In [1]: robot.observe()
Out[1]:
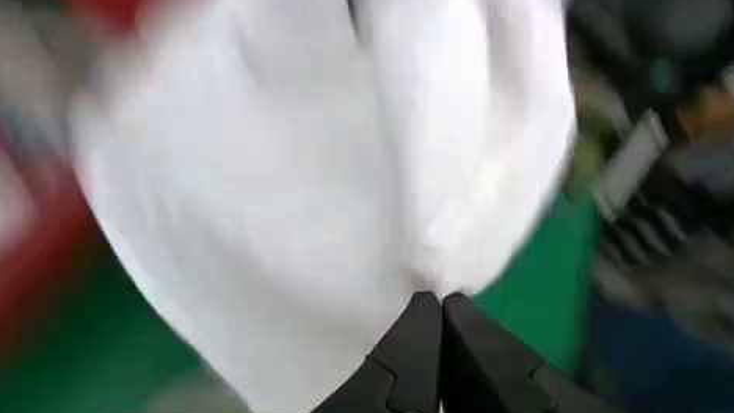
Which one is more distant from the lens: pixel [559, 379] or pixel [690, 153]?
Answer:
Pixel [690, 153].
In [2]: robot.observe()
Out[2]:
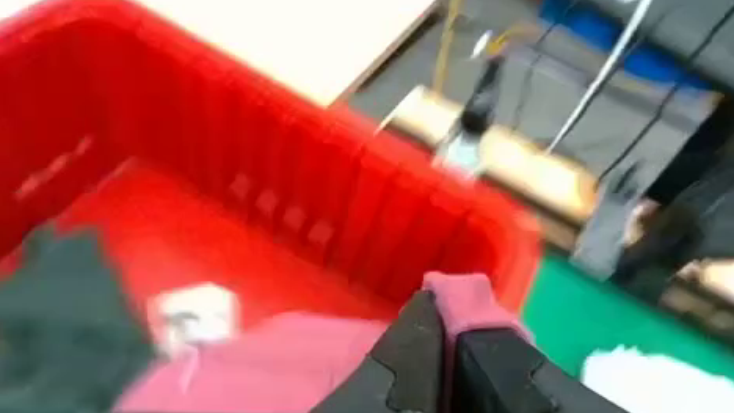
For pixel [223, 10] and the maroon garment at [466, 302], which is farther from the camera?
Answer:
Pixel [223, 10].
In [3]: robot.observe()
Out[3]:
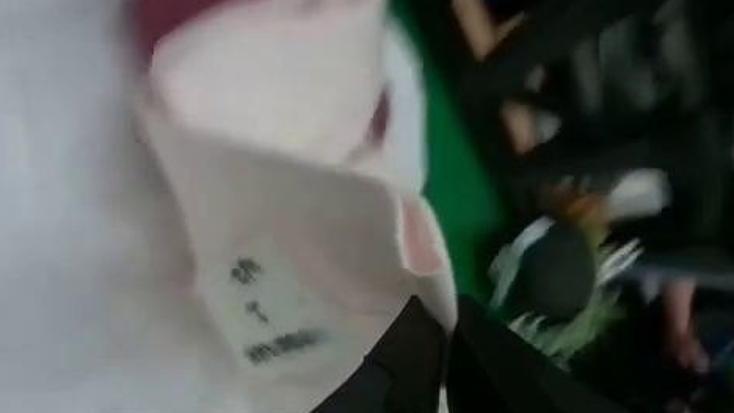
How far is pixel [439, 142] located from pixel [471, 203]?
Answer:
6.6 centimetres.
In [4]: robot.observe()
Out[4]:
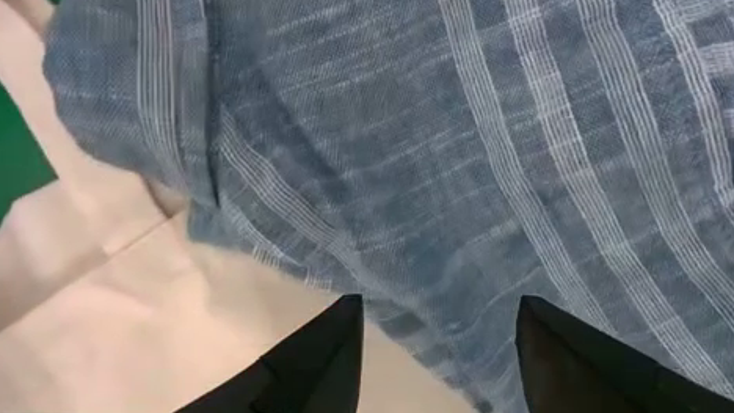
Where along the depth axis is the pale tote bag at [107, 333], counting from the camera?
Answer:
18.5 centimetres.
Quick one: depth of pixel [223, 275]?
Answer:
18.9 centimetres.
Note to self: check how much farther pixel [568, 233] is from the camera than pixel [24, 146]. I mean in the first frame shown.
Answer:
40.7 centimetres.
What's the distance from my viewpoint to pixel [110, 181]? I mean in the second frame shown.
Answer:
53.1 centimetres.
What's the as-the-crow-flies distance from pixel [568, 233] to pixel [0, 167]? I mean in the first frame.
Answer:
66.1 centimetres.
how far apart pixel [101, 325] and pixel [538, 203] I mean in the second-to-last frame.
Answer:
41.9 centimetres.
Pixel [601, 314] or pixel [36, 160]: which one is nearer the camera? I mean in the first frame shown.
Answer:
Pixel [36, 160].
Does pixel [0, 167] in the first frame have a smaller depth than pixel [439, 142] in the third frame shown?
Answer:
Yes.
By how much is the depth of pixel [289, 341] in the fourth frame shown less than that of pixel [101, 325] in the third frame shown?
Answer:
12.2 centimetres.
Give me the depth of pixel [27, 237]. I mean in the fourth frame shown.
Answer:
18.5 centimetres.
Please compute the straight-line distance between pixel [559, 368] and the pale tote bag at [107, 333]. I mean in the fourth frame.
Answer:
16.5 centimetres.
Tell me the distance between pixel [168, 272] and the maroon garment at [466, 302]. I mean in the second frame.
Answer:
44.9 centimetres.
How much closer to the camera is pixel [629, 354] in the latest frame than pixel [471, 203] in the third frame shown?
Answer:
39.7 centimetres.
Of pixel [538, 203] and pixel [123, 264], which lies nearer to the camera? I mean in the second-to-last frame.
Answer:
Pixel [123, 264].
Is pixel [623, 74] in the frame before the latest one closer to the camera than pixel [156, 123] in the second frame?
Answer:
Yes.
